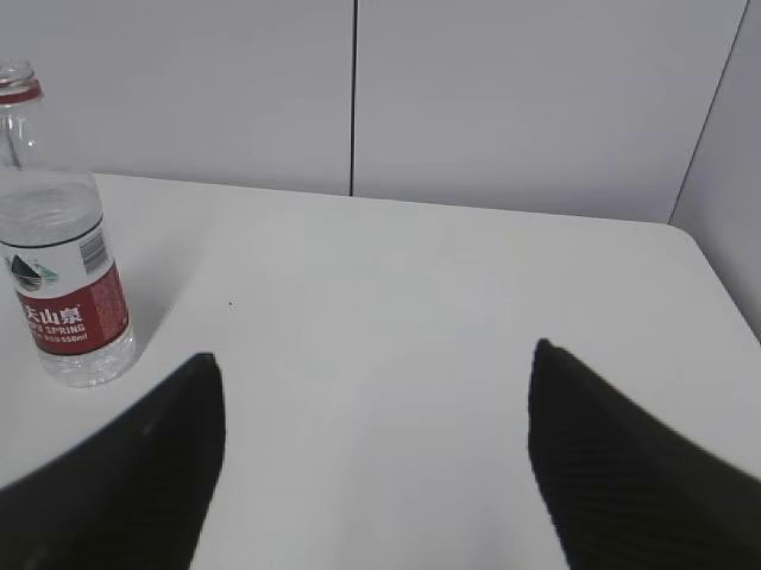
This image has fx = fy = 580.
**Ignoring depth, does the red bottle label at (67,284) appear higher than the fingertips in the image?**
yes

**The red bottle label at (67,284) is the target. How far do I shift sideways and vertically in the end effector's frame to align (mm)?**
left 187 millimeters, down 88 millimeters

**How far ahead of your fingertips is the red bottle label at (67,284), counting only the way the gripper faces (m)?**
0.230 meters

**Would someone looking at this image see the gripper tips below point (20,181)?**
yes

